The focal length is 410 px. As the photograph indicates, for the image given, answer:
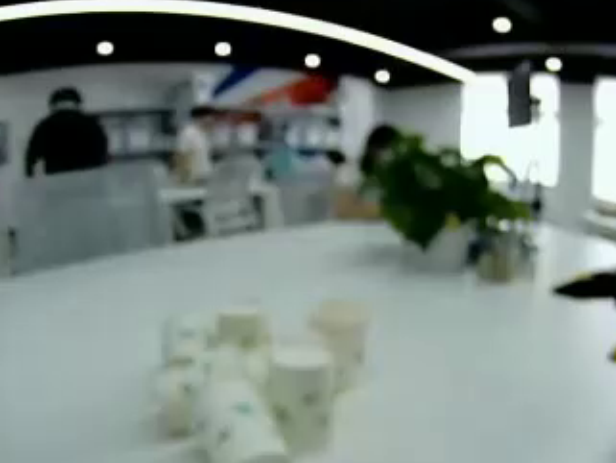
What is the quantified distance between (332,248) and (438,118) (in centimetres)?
569.8

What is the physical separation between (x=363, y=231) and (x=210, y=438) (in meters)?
1.168

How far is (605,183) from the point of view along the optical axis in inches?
169.06

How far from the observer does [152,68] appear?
488.7cm

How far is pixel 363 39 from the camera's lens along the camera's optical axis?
4.722 m

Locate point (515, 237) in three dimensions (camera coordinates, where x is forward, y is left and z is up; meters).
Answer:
(0.833, -0.460, 0.007)

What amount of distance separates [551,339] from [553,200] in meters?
5.338

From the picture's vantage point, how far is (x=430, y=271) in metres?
0.900

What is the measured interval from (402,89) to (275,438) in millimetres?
6974

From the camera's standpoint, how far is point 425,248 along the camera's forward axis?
0.888m

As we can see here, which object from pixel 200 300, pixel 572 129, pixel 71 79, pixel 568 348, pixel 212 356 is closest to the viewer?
pixel 212 356

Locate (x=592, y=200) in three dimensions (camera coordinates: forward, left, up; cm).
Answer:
(446.5, -372.7, 62.2)

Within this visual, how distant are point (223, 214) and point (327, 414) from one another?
284.5 cm

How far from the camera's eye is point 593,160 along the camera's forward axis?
14.474ft

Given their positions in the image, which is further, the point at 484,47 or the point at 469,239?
the point at 484,47

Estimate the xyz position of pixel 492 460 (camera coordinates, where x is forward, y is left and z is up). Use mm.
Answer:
(291, -168, -188)

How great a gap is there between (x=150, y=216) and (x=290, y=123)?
204.23 inches

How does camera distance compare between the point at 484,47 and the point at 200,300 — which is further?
the point at 484,47

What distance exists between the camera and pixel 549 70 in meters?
4.684

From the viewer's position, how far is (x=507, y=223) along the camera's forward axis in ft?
2.813

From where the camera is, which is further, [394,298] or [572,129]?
[572,129]

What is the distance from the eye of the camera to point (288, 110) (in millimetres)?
6084

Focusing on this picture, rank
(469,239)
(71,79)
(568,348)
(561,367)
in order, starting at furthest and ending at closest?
(71,79) > (469,239) > (568,348) > (561,367)
